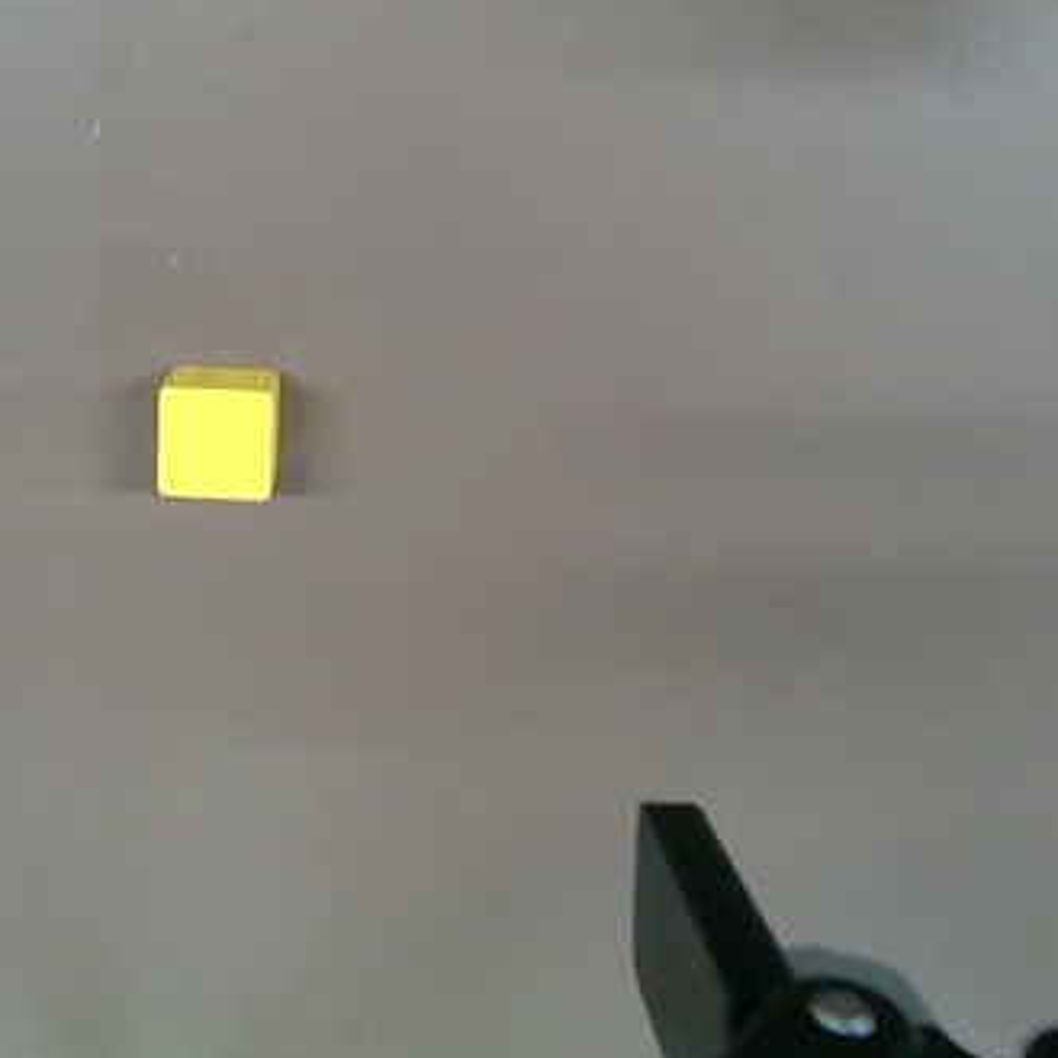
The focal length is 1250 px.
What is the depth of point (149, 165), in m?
0.561
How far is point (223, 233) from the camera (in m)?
0.567
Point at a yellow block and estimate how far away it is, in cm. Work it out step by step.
Position in the image: (217, 416)
Opposite edges: (159, 434), (278, 434)
Span in pixels = 278 - 159 = 119 px
Real span: about 5.1 cm
Distance = focal length * real span / span in pixels = 1250 * 5.1 / 119 = 53.6 cm
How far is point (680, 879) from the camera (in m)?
0.128
